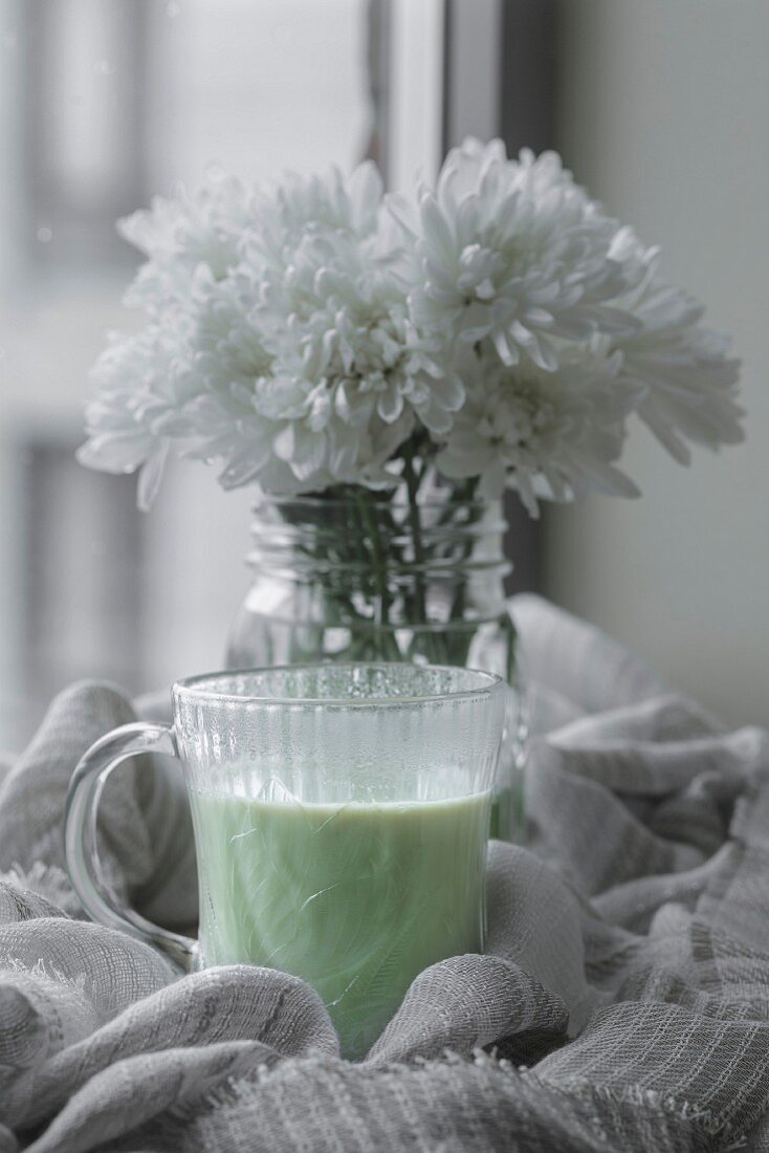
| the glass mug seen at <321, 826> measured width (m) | 0.11 |
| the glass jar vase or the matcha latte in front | matcha latte |
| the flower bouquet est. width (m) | 0.19 |
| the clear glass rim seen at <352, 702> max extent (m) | 0.09 |
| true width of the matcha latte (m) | 0.07 |
